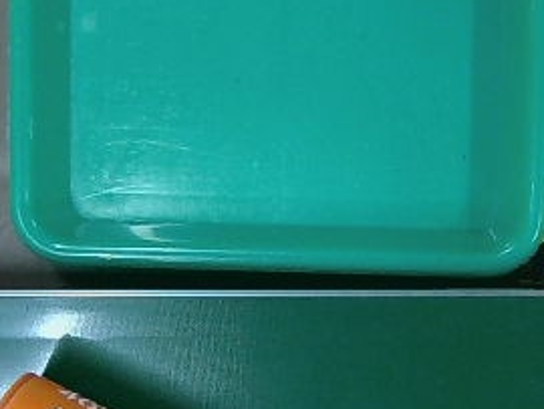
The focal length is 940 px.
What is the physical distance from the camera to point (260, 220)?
18.18 inches

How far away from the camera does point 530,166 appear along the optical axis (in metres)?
0.42

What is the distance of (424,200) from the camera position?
1.476 ft

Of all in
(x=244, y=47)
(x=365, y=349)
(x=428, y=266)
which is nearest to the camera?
(x=365, y=349)

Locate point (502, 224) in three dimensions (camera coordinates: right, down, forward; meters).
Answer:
(0.108, 0.009, 0.432)

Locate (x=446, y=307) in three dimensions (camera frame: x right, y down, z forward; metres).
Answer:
(0.073, 0.043, 0.386)

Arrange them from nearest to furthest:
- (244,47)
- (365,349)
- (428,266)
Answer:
(365,349) → (428,266) → (244,47)

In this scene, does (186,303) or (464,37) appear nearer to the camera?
(186,303)

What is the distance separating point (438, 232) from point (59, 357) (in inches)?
7.19

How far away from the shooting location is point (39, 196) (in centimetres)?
46.1

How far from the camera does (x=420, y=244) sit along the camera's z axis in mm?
436

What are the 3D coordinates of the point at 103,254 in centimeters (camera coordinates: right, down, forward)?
(-7.9, 2.4, 45.0)

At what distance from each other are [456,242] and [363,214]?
0.158 ft

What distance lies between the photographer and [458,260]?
42.3 centimetres

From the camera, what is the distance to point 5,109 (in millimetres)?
481

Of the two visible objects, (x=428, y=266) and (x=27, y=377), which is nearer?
(x=27, y=377)

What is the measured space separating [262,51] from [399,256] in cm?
12.0

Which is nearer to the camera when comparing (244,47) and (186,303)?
(186,303)

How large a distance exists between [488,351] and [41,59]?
25.0 centimetres

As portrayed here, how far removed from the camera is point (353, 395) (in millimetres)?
392

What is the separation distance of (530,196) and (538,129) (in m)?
0.03

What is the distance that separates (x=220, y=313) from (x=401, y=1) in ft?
0.57

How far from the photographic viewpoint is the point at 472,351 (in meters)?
0.38
